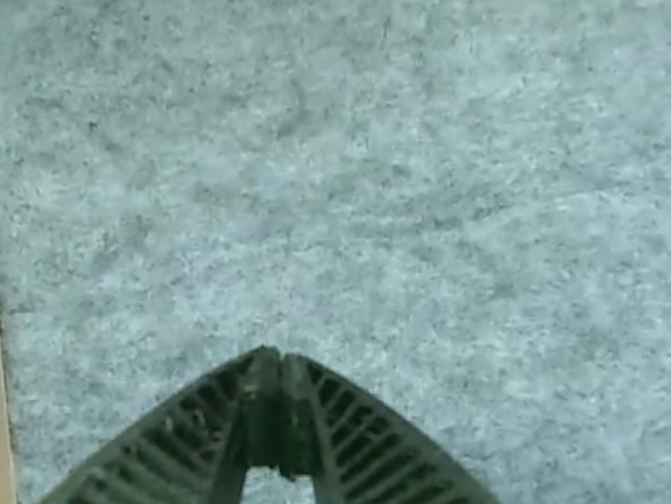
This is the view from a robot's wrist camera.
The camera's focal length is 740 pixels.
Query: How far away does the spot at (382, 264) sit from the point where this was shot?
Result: around 7.7 inches
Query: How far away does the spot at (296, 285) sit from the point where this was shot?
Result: around 7.7 inches
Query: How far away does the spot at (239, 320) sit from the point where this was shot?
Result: around 7.7 inches
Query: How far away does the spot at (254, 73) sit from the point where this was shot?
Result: around 8.3 inches
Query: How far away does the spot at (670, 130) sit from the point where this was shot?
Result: around 7.7 inches
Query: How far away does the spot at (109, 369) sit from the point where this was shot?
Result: around 7.7 inches
